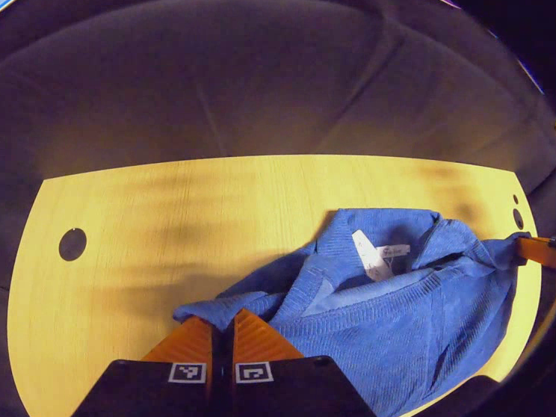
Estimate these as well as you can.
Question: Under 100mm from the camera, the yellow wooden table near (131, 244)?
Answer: No

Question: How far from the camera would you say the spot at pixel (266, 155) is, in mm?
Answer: 330mm

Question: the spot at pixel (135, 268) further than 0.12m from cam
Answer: Yes

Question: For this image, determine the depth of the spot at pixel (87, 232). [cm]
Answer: 24.5cm

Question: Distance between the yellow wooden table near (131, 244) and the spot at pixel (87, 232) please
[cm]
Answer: 7.9cm

